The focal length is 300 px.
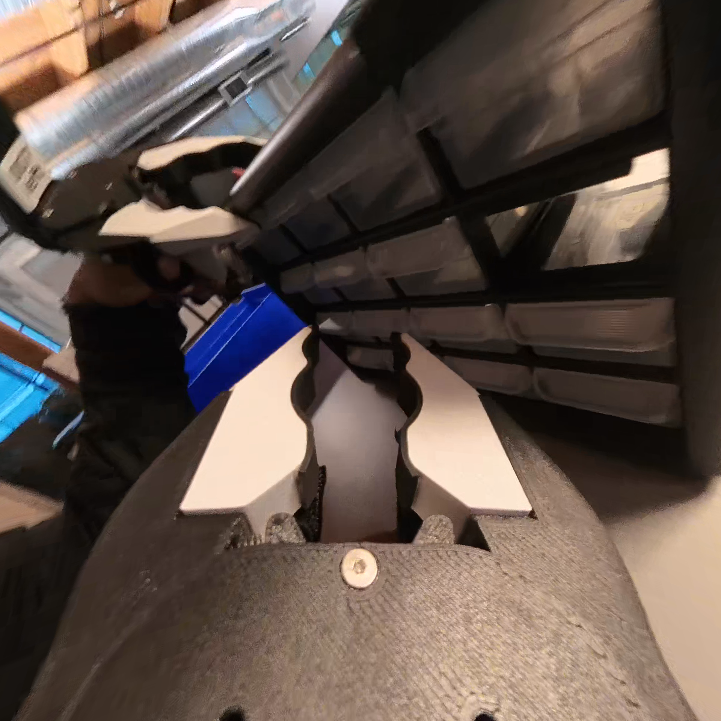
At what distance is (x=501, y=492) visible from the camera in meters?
0.067

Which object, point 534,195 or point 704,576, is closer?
point 534,195

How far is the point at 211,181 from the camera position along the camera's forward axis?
0.239 m

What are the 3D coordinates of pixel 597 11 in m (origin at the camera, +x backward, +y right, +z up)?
(-0.057, 0.044, 0.065)

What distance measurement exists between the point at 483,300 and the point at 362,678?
0.447ft

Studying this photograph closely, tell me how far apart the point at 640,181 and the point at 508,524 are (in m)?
0.297

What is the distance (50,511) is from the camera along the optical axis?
9.219 ft

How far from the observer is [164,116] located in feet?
14.782

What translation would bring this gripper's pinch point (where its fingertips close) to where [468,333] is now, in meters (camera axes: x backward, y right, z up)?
(-0.004, 0.058, -0.001)

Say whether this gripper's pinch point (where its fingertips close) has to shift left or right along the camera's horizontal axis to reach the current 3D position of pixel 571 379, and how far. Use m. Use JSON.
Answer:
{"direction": "right", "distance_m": 0.104}

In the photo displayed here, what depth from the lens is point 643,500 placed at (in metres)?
0.149

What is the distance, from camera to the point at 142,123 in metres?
4.287

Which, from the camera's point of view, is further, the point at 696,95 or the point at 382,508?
the point at 382,508

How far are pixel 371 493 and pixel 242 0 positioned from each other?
22.212ft

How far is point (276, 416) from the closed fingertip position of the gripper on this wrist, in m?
0.078

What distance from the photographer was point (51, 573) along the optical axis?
264mm

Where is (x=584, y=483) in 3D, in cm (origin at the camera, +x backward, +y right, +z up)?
(-16.7, 12.4, -6.8)

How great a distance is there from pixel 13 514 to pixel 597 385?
415.3 cm

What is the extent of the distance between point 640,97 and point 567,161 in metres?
0.018

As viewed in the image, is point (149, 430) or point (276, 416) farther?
point (149, 430)

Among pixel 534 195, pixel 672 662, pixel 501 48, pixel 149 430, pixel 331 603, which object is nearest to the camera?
pixel 331 603

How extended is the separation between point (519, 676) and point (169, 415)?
1.137 feet

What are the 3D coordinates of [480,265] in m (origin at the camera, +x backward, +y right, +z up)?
(-0.128, 0.051, 0.040)

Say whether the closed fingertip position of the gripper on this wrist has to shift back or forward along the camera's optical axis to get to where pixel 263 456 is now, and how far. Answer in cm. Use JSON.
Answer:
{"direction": "back", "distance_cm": 7.9}

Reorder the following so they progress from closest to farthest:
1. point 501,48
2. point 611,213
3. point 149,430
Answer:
point 501,48 → point 611,213 → point 149,430

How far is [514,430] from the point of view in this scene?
3.28 inches

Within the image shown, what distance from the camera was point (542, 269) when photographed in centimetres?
12.8
